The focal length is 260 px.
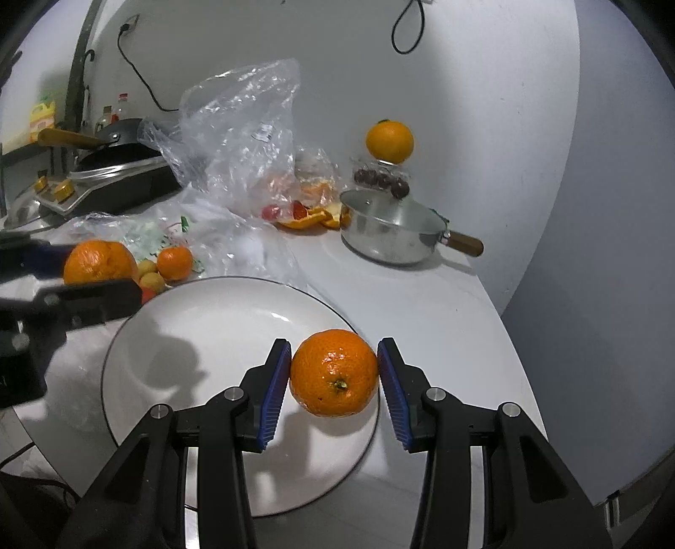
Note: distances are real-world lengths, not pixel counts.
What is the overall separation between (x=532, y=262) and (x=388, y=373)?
1.676 feet

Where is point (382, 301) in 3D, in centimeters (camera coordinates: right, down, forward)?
(5.5, 2.8, 28.4)

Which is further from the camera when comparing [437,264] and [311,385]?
[437,264]

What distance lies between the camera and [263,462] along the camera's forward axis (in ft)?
0.38

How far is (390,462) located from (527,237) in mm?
732

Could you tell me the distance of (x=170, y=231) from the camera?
0.28m

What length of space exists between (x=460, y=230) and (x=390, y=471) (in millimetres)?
632

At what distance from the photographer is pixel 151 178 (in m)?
0.38

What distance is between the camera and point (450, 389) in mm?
190

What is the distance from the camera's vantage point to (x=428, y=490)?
0.04 metres

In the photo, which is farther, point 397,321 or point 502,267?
point 502,267

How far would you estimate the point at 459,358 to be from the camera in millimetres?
224

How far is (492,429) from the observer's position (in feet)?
0.20

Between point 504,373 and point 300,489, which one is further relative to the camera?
point 504,373

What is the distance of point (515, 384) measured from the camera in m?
0.20

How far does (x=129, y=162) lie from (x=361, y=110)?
1.691ft

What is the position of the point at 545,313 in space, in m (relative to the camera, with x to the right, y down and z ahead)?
(0.392, 0.069, 0.359)

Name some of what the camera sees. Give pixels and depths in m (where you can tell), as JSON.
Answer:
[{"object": "wok", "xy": [120, 153]}, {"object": "smaller orange", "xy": [333, 373], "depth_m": 0.104}]
